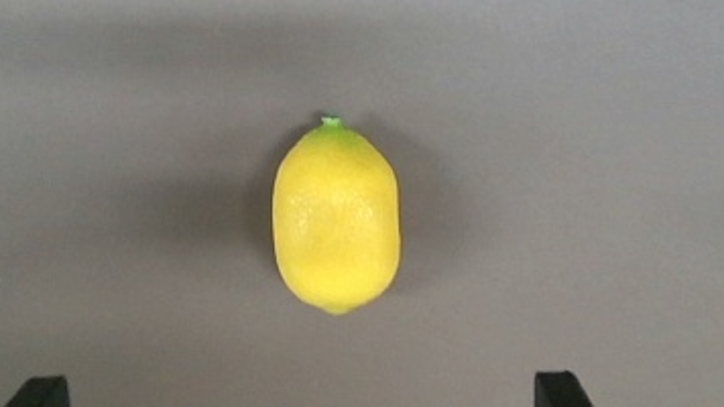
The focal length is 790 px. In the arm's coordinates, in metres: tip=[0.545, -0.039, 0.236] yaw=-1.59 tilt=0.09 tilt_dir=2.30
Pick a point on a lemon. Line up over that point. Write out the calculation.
Lemon: pixel (336, 186)
Going straight down, the gripper lands at: (355, 153)
Gap right in the image ≈ -0.009 m
Gap up in the image ≈ -0.011 m
Image right, in the arm's axes = (cos(yaw), sin(yaw)) = (cos(-1.59), sin(-1.59)) = (-0.019, -1.000)
Image up, in the arm's axes = (-sin(yaw), cos(yaw)) = (1.000, -0.019)
Move = gap right × image right + gap up × image up = -0.009 × (-0.019, -1.000) + (-0.011) × (1.000, -0.019) = (-0.011, 0.009) m
New position = tip + move = (0.545, -0.039) + (-0.011, 0.009) = (0.534, -0.030) m
Length of the move = √((-0.011)² + 0.009²) = 0.014 m
Lined up before the move (within 0.02 m)? 0.014 < 0.02, so yes
